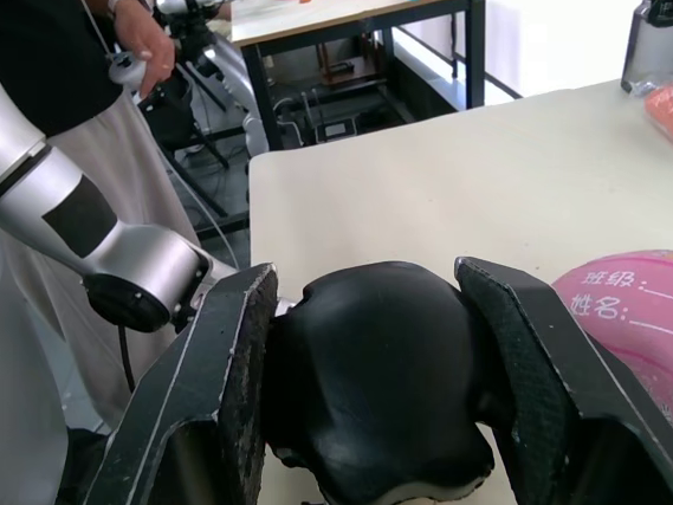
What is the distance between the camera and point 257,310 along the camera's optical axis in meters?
0.082

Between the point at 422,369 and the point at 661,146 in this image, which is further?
the point at 661,146

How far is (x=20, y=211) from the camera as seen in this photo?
1.006 ft

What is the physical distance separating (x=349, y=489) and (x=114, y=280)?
315 millimetres

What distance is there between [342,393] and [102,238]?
329 mm

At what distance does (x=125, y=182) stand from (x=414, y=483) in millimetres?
857

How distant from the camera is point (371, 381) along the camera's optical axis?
0.072m

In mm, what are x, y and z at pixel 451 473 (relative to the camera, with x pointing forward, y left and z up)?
(69, -17, -33)

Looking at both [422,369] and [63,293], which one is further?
[63,293]

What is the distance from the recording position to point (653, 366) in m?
0.252

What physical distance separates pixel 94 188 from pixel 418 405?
351mm

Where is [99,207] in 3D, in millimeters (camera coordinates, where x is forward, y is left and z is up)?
(347, 183, 35)

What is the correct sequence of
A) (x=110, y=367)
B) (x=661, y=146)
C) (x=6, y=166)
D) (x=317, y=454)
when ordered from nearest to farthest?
1. (x=317, y=454)
2. (x=6, y=166)
3. (x=661, y=146)
4. (x=110, y=367)

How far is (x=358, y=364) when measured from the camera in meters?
0.074

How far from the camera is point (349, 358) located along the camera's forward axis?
0.245 ft

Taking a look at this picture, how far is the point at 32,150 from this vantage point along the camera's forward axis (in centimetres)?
31.0

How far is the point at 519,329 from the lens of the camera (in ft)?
0.237

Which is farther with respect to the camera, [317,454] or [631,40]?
[631,40]

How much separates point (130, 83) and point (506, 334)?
890 millimetres

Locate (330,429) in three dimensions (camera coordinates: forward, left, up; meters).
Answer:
(0.071, 0.001, -0.027)

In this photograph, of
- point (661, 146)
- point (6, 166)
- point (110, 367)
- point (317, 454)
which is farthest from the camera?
point (110, 367)

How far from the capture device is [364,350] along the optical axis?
0.075m
